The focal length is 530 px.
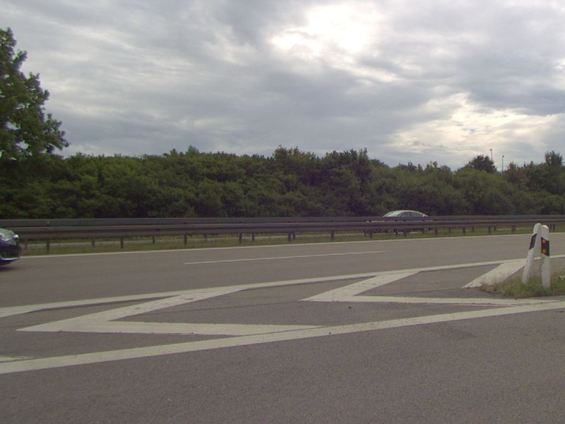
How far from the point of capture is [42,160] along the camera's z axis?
36.0 m

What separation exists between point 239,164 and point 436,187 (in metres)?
20.0

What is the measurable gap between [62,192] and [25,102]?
6.27m

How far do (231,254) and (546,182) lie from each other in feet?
209

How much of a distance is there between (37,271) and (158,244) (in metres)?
6.38

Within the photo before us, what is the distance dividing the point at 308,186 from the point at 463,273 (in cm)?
3565

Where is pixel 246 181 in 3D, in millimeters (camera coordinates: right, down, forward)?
(-2650, -2245, 41132)

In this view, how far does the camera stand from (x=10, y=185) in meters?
33.9

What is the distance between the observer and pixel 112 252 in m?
14.3

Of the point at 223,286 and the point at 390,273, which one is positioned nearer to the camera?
the point at 223,286

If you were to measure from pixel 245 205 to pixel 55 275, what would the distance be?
94.1 feet

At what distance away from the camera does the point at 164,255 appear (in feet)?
44.7

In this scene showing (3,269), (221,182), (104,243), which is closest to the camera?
(3,269)

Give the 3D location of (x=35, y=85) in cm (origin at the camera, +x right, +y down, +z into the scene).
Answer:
(-1613, -806, 3734)

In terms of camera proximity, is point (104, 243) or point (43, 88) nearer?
point (104, 243)

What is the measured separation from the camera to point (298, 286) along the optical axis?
8784mm

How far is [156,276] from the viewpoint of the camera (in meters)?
9.84

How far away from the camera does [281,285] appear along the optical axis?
879cm

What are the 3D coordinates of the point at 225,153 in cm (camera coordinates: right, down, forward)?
(-454, -469, 4495)

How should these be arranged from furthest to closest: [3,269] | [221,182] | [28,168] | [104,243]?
1. [221,182]
2. [28,168]
3. [104,243]
4. [3,269]

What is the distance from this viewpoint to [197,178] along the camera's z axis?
4000cm

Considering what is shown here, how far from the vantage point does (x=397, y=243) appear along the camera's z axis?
1719cm

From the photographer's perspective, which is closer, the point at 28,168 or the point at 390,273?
the point at 390,273
